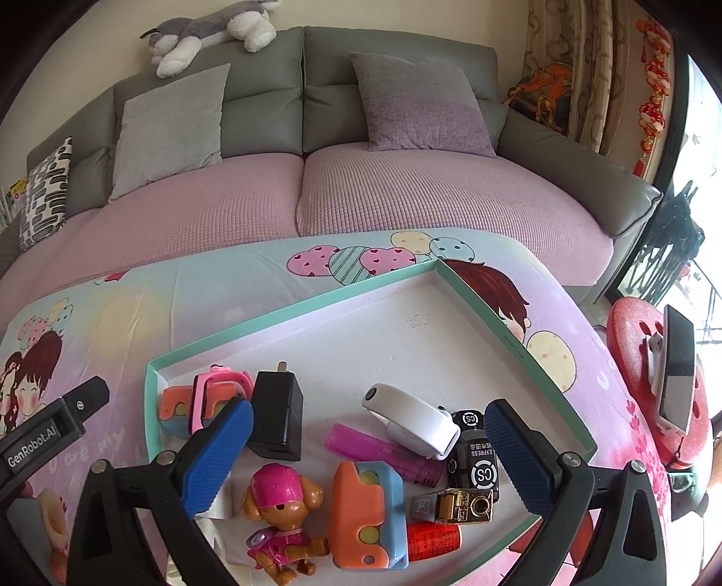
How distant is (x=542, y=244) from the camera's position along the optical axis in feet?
1.534

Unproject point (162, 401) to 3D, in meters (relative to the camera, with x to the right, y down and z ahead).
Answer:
(-0.159, 0.065, 0.167)

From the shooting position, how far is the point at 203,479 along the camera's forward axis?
0.208 ft

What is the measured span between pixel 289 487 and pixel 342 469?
0.115 ft

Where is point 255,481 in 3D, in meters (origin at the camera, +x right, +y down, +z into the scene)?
(-0.062, 0.092, 0.128)

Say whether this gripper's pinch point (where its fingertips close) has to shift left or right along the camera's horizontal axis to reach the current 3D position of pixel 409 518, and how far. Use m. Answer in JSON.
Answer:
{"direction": "right", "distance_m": 0.025}

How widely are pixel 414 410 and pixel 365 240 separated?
247 mm

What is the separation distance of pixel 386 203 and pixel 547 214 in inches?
14.18

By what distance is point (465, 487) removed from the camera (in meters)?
0.137

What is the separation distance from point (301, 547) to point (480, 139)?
3.125ft

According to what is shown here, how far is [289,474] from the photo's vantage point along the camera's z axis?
0.429ft

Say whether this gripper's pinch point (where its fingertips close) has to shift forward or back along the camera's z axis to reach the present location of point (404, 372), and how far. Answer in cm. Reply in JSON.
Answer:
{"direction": "forward", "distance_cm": 8.7}

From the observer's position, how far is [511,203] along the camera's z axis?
0.469m

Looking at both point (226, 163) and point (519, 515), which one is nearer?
point (519, 515)

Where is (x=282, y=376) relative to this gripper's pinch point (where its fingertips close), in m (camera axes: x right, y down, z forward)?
(-0.055, 0.001, 0.041)

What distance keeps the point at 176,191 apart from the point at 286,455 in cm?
63.5

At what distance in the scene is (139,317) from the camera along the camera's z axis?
245mm

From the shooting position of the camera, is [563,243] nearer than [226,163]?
Yes

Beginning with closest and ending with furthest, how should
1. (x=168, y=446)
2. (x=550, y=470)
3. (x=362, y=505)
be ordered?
(x=550, y=470) < (x=362, y=505) < (x=168, y=446)

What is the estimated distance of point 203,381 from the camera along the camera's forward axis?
165 mm

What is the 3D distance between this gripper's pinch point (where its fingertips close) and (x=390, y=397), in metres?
0.028

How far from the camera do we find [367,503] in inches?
4.98

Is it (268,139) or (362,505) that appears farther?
(268,139)

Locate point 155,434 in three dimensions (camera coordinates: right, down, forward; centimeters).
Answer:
(-15.8, 8.7, 15.1)

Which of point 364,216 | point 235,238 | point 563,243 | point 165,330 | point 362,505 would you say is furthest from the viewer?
point 563,243

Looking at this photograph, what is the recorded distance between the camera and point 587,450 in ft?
0.473

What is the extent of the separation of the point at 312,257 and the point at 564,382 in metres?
0.297
